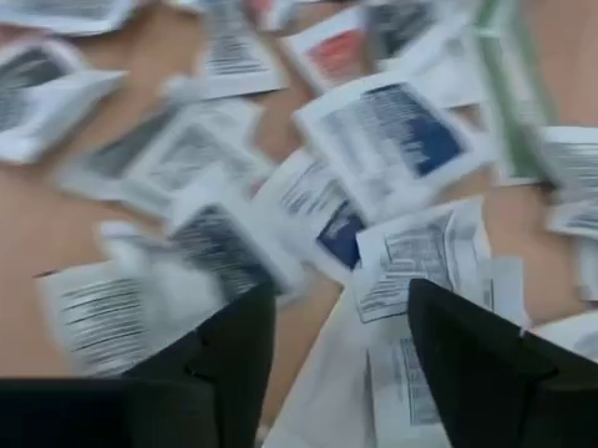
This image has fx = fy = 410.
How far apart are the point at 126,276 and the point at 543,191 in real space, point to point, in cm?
15 cm
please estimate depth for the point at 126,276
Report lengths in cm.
12 cm
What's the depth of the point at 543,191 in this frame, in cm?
15 cm
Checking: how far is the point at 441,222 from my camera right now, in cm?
13 cm
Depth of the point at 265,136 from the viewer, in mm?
145 mm
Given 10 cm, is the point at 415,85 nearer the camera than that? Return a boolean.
false
